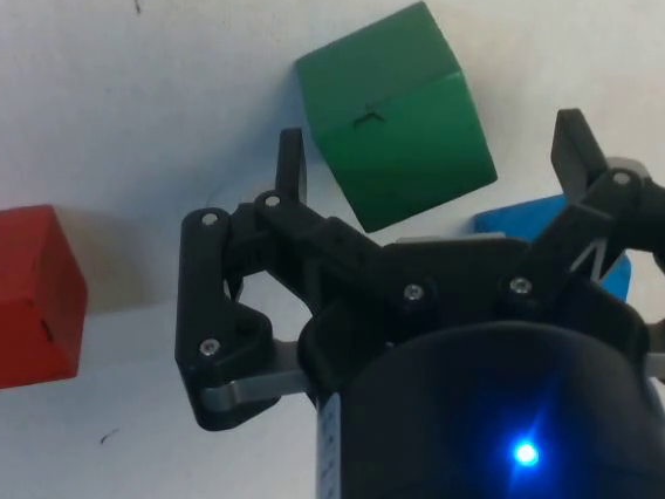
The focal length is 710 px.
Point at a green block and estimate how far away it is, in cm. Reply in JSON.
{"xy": [393, 113], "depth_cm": 22.1}
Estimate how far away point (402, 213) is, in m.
0.247
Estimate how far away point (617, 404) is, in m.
0.110
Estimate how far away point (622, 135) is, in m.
0.303
